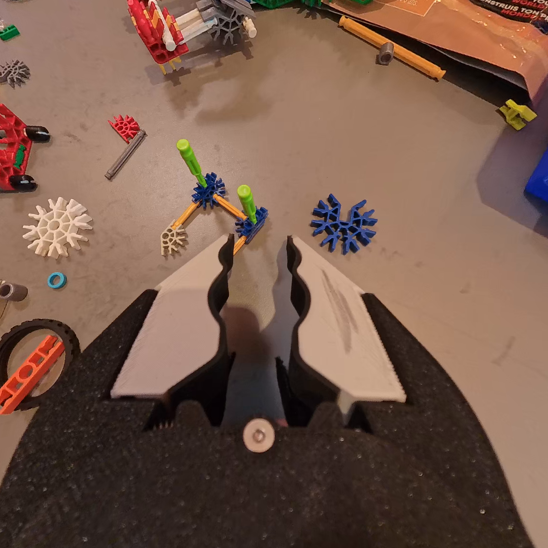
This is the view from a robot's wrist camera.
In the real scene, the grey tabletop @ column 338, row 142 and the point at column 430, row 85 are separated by 0.081 metres, point to point.
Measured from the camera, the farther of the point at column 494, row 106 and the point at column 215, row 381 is the point at column 494, row 106.
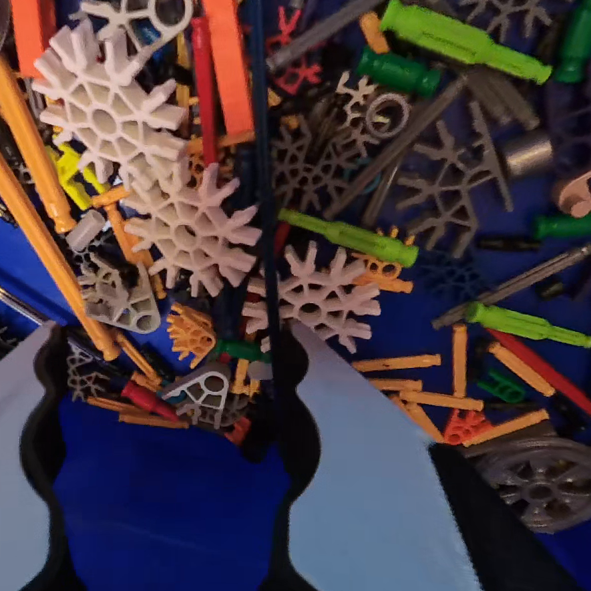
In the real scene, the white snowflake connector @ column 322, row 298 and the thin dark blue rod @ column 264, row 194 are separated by 0.035 metres, point to point.
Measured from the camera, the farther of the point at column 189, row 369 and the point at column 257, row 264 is the point at column 189, row 369.
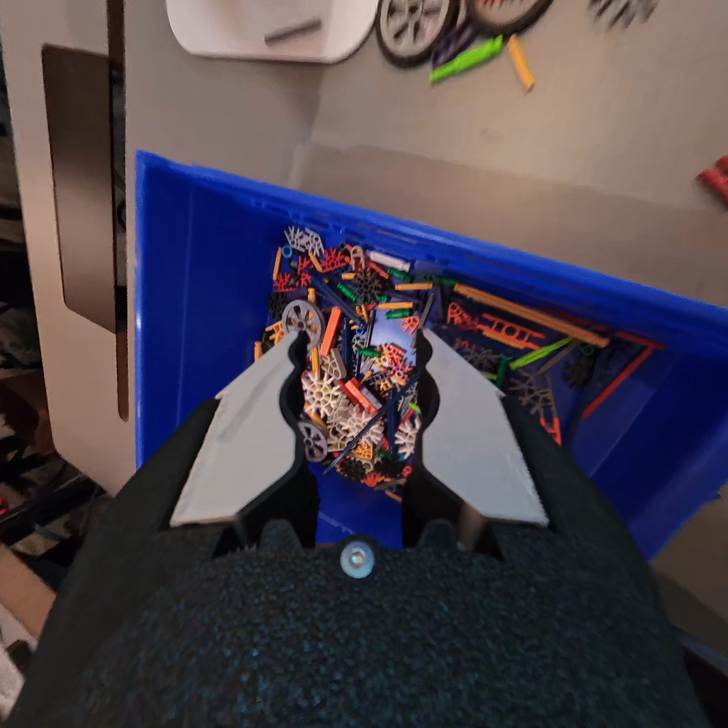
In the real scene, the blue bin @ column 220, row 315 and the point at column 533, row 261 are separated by 0.197 metres, point to point.
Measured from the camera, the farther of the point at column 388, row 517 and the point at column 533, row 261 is the point at column 388, row 517.
